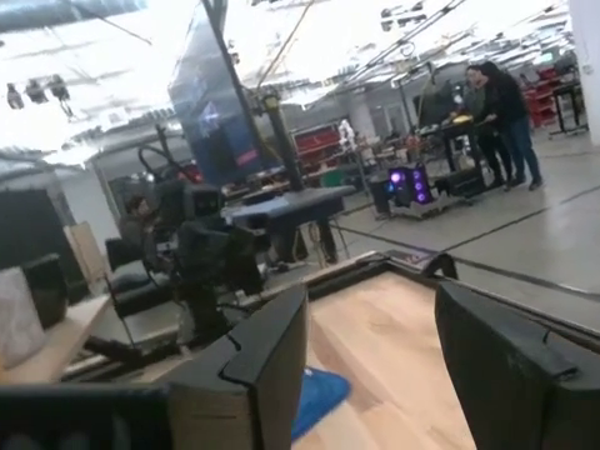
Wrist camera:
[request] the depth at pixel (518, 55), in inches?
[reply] Roughly 199.0in.
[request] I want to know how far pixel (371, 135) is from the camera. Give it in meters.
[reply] Roughly 5.151m.
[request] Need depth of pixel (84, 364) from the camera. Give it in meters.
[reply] Roughly 0.747m.
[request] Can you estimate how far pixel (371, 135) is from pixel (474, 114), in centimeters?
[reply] Roughly 128.2cm.
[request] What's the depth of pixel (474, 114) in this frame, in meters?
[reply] Roughly 4.391m.
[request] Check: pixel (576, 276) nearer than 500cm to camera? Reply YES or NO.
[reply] YES.
